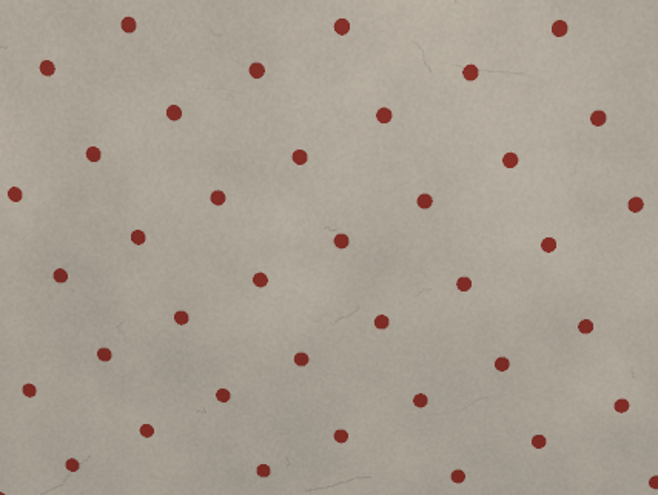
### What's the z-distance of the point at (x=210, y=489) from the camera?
183 millimetres

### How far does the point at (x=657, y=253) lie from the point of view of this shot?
165 millimetres

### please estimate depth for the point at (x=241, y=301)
176 millimetres

